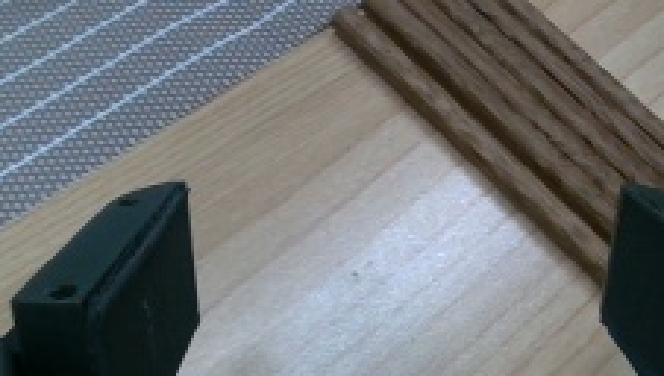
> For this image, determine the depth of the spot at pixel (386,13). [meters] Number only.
0.171
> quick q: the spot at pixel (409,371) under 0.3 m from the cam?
Yes.
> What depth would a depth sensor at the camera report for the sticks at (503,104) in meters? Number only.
0.155
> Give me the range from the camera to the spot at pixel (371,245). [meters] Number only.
0.141
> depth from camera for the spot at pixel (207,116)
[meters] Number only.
0.161
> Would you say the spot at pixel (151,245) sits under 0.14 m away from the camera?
Yes.
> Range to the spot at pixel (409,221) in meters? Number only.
0.144
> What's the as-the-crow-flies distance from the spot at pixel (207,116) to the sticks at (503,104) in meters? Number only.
0.073
